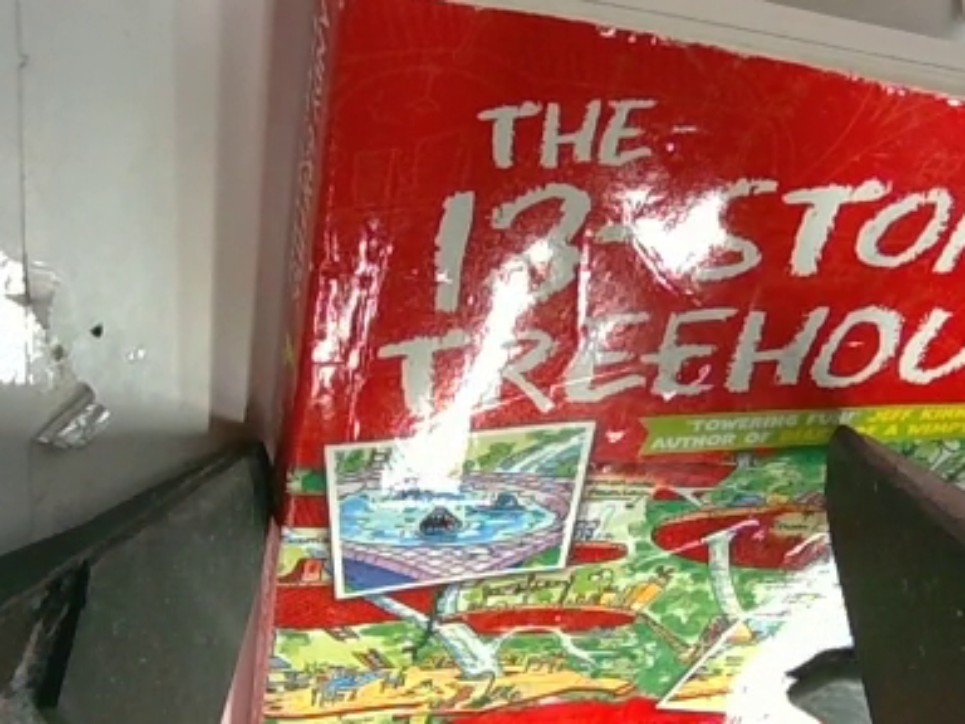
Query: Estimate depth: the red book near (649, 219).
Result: 114 mm.
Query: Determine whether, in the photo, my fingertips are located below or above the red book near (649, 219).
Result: In the photo, the fingertips are below the red book near (649, 219).
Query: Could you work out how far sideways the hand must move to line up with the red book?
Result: My estimate is 13 mm right.
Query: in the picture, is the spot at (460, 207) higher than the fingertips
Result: Yes.
